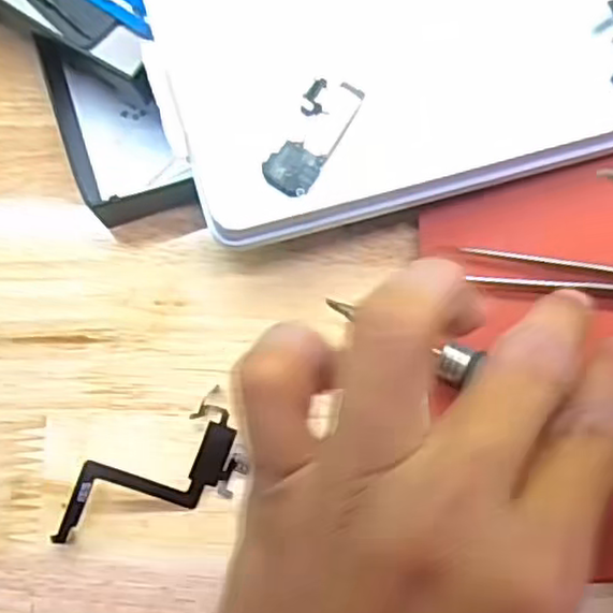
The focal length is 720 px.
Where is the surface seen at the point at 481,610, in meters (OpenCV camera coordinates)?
(0.034, 0.059, 0.128)

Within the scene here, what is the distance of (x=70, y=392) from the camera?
25.2cm

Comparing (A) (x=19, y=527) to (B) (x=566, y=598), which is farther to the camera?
(A) (x=19, y=527)

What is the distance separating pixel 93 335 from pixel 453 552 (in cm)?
16.6

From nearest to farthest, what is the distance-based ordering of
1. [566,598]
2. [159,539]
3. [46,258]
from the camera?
[566,598], [159,539], [46,258]

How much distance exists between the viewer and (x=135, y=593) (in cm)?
22.7

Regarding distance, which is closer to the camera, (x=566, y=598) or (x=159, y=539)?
(x=566, y=598)

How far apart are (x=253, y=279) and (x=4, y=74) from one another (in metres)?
0.121

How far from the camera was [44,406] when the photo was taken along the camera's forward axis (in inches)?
9.89

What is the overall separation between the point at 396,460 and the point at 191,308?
0.128 meters

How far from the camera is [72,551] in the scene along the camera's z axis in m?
0.233

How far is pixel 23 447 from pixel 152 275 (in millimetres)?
74

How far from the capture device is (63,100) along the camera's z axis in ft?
0.918

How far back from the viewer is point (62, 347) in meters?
0.256

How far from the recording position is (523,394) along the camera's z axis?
0.505 feet

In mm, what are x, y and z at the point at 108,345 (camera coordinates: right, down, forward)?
(-68, 16, 256)

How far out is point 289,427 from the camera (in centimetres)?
15.7

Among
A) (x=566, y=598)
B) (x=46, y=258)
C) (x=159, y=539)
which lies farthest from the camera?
(x=46, y=258)

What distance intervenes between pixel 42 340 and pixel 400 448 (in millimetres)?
157

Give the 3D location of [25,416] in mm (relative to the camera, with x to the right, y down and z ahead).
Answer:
(-97, 39, 250)

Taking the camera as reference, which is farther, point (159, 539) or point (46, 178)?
point (46, 178)

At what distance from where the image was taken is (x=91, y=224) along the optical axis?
27.1cm

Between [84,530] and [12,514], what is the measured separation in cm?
2.7
